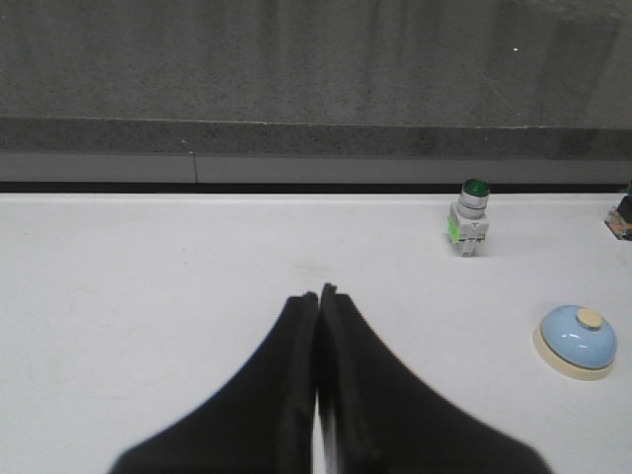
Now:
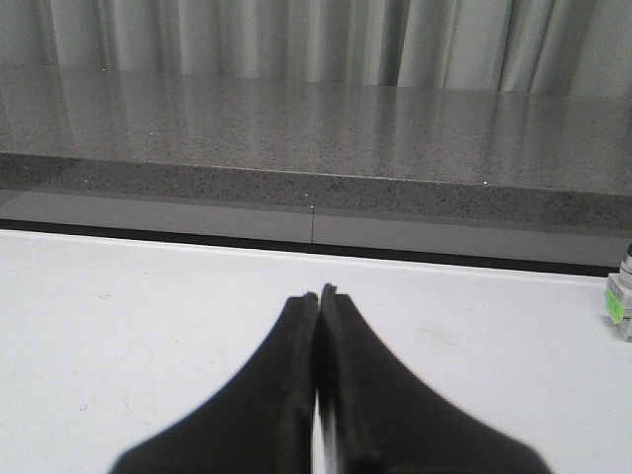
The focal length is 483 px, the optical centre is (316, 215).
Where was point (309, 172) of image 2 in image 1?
[184, 119]
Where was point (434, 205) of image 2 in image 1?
[308, 145]
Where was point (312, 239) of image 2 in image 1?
[196, 179]
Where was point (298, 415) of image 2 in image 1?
on the gripper
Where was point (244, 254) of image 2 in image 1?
[128, 201]
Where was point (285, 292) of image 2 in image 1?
[173, 241]
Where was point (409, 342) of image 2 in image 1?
[288, 279]
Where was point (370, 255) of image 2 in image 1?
[254, 190]
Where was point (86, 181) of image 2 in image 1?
out of view
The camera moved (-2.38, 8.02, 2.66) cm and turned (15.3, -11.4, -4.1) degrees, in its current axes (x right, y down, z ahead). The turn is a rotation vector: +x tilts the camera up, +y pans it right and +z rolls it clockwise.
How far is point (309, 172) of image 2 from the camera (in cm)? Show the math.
Match in image 1: (184, 119)
Lens distortion: small
Without the rotation = (184, 119) rotated by (-15.3, 11.4, 4.1) degrees = (287, 245)
Parallax in y = 245 - 172 = 73 px
Pixels from centre = 245 - 215 = 30 px
Depth = (focal length * move down - pixels from centre * move ahead) / parallax = (483 * 8.02 - 30 * 2.66) / 73 = (3873.66 - 79.8) / 73 = 3793.86 / 73 = 52.0 cm
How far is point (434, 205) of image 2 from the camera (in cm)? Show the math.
Match in image 1: (308, 145)
Lens distortion: small
Without the rotation = (308, 145) rotated by (-15.3, 11.4, 4.1) degrees = (406, 278)
Parallax in y = 278 - 205 = 73 px
Pixels from centre = 278 - 215 = 63 px
Depth = (focal length * move down - pixels from centre * move ahead) / parallax = (483 * 8.02 - 63 * 2.66) / 73 = (3873.66 - 167.58) / 73 = 3706.08 / 73 = 50.8 cm
